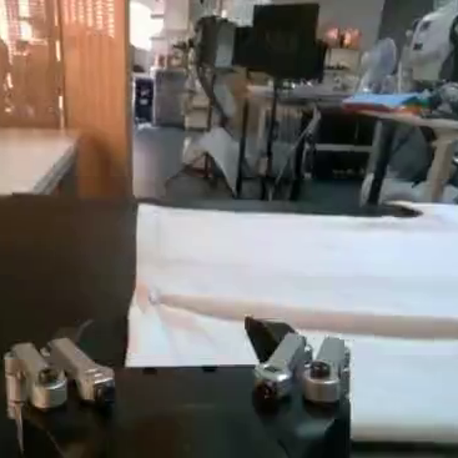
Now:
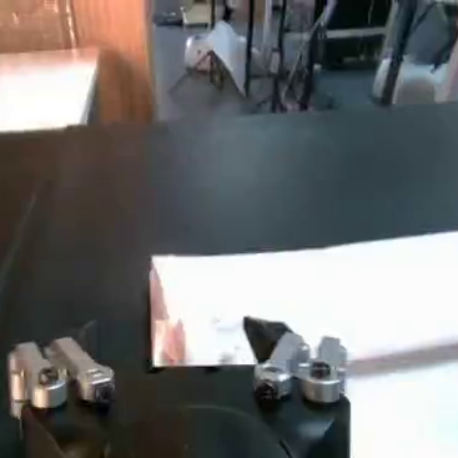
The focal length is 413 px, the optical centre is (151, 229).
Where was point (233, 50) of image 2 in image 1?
[228, 153]
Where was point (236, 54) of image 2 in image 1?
[230, 157]
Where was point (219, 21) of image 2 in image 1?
[215, 127]
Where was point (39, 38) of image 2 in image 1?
[29, 117]
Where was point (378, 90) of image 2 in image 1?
[364, 200]
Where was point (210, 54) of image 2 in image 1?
[205, 154]
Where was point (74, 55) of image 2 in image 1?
[61, 135]
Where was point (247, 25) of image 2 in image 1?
[241, 133]
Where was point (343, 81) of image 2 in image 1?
[331, 190]
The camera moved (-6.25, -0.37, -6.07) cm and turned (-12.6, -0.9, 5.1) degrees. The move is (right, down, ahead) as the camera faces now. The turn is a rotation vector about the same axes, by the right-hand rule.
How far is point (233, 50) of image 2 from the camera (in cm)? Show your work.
Same point in image 1: (228, 153)
Lens distortion: small
With the camera's turn undone = (228, 153) rotated by (12.6, 0.9, -5.1) degrees = (229, 46)
Parallax in x = 229 − 233 = -4 px, too small to triangulate
Estimated depth ≈ 336.2 cm
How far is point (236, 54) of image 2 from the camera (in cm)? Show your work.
Same point in image 1: (230, 157)
Lens distortion: small
With the camera's turn undone = (230, 157) rotated by (12.6, 0.9, -5.1) degrees = (231, 50)
Parallax in x = 231 − 236 = -5 px, too small to triangulate
Estimated depth ≈ 336.5 cm
